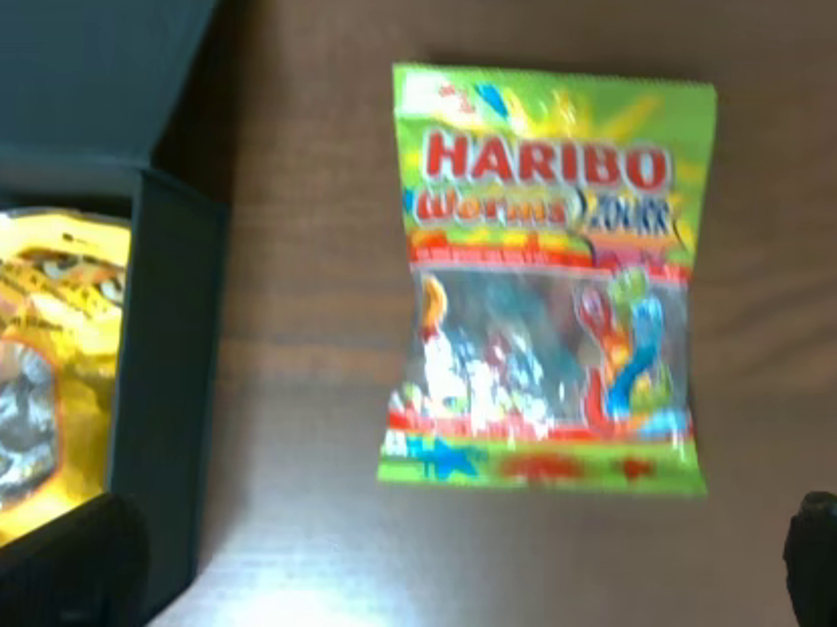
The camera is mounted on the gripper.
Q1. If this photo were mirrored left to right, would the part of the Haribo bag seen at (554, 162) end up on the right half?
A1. no

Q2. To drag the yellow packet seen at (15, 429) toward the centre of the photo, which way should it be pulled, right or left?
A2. right

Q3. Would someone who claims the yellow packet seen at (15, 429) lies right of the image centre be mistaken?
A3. yes

